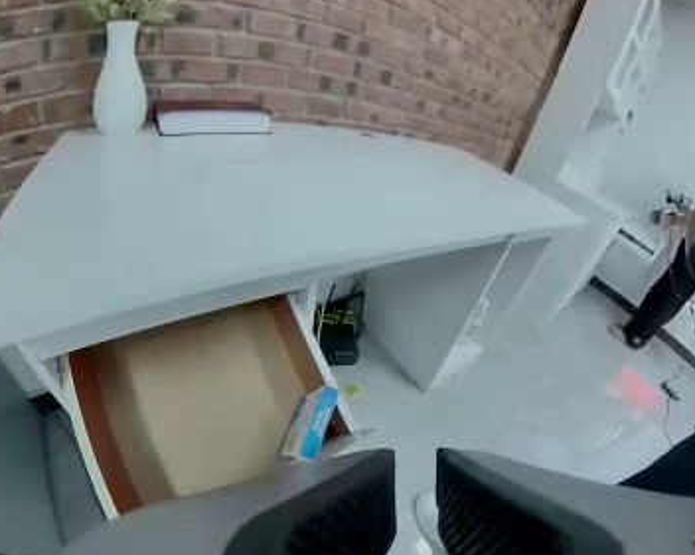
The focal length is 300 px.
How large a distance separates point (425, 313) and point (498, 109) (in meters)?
1.160

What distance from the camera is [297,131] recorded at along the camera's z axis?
787 millimetres

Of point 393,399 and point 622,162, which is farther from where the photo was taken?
point 622,162

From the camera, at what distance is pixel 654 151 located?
5.399ft

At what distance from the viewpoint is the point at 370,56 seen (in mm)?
864

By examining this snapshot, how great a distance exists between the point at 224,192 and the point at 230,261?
0.544ft

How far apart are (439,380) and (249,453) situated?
38.60 inches

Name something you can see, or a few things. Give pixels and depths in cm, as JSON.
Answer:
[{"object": "dark book", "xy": [210, 121], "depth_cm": 60.9}, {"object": "white desk", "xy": [239, 210], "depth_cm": 38.8}]

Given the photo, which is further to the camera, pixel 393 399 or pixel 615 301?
pixel 615 301

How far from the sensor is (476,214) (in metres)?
0.582

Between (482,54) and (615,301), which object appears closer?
(482,54)

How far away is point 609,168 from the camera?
1.998m

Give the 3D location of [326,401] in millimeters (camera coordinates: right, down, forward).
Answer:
(-29, 147, 342)

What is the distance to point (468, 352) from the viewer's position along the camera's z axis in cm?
122.6

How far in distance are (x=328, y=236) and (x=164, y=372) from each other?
0.326 meters

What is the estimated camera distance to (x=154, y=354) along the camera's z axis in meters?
0.439

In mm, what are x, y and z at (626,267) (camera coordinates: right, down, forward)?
(2593, -165, 2064)

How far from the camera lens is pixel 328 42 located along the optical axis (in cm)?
77.7
